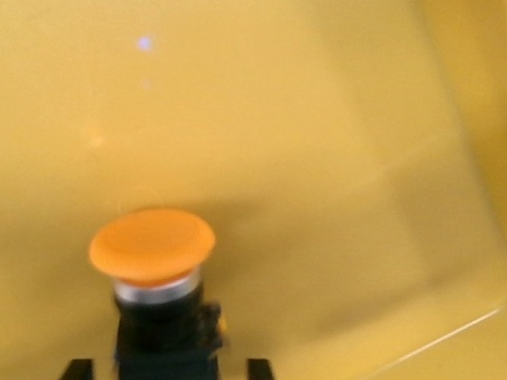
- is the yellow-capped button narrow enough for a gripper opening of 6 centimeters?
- Yep
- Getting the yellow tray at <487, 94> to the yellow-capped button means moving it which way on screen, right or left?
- Left
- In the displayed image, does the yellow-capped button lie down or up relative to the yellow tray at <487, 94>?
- Down
